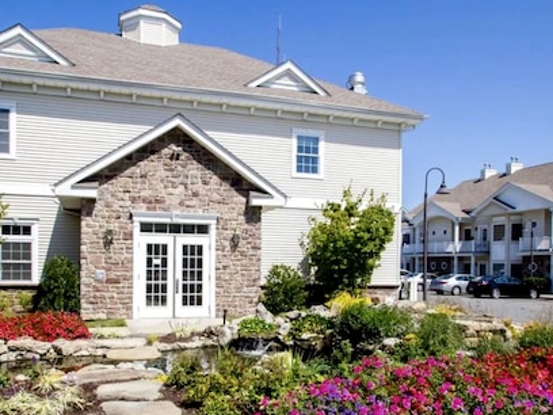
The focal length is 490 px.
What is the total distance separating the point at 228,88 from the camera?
17.8 meters

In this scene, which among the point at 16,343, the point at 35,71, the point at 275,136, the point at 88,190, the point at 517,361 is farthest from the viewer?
the point at 275,136

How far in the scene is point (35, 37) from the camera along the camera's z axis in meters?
16.0

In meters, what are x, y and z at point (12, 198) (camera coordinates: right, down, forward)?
(-8.39, -0.28, 15.15)

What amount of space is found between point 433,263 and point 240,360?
1853 inches

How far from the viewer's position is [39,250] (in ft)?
50.2

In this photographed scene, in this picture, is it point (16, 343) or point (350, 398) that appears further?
point (16, 343)

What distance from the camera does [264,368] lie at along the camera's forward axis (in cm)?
710

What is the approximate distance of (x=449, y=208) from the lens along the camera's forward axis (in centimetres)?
4725

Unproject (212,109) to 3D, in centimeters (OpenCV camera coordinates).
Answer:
(-234, -353, 1766)

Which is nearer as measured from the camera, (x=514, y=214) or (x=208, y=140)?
(x=208, y=140)

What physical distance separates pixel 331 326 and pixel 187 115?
977 centimetres

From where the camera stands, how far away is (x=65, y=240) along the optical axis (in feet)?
51.5

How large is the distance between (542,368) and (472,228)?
1645 inches

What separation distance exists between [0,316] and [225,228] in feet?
20.6

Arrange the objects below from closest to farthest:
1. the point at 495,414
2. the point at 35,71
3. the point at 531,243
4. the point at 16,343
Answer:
the point at 495,414, the point at 16,343, the point at 35,71, the point at 531,243

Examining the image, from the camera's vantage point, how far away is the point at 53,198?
15.7 meters

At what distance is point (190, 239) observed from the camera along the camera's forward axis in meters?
14.1

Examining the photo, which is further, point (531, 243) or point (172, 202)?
point (531, 243)

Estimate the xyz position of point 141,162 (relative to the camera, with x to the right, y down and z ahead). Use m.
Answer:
(-3.82, -1.28, 13.69)

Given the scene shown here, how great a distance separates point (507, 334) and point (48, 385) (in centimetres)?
955

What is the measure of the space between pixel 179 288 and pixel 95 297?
232cm

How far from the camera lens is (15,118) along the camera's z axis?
50.4ft
